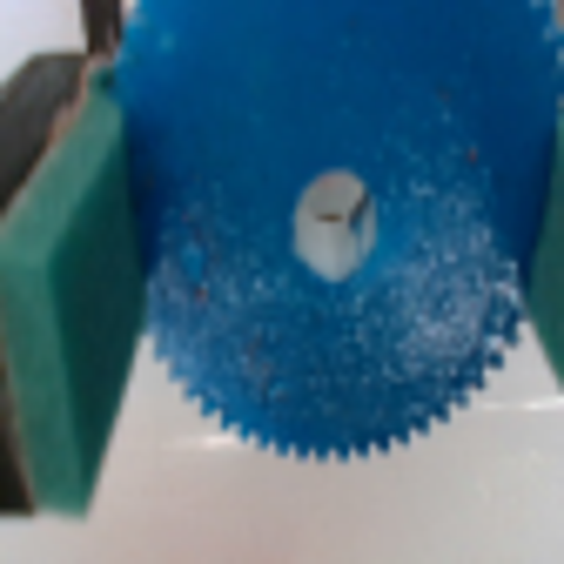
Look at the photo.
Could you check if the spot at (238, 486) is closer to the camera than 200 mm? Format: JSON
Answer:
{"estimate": false}
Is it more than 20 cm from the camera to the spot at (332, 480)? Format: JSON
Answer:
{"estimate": true}
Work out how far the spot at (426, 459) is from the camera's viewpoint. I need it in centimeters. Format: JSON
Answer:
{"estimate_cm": 39.9}
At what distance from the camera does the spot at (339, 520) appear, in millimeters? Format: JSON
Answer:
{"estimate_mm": 418}
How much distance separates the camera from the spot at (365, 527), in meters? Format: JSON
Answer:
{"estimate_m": 0.421}
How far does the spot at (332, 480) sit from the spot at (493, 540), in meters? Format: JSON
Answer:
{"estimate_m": 0.178}
